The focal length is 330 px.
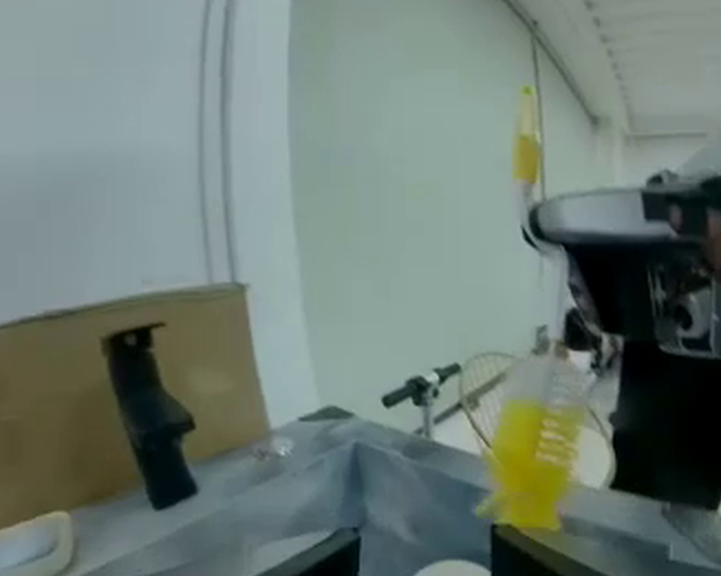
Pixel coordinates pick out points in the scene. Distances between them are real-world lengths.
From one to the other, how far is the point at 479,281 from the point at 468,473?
1167mm

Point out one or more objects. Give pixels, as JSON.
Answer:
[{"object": "brush", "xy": [534, 455]}, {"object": "white soap dish", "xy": [18, 552]}]

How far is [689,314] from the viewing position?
0.158 meters

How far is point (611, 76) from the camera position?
2.638 metres

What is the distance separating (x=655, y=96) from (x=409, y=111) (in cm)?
447.9

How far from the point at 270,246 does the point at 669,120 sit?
5.562 meters

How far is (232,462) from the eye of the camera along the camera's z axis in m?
0.380

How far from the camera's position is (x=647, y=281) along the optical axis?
18.3 centimetres

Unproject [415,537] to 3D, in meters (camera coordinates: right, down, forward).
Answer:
(0.055, 0.290, 0.318)

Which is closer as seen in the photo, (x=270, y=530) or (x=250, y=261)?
(x=270, y=530)

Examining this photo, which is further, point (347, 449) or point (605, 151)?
point (605, 151)

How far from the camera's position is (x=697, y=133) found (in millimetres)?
2997

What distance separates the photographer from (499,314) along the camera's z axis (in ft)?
5.029

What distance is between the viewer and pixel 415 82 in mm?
1044

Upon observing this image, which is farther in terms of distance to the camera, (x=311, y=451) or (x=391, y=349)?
(x=391, y=349)

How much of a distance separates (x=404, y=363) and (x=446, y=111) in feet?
2.986

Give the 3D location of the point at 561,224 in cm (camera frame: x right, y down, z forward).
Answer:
(11.6, -4.3, 17.8)

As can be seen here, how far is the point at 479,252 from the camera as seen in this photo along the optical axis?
1362mm
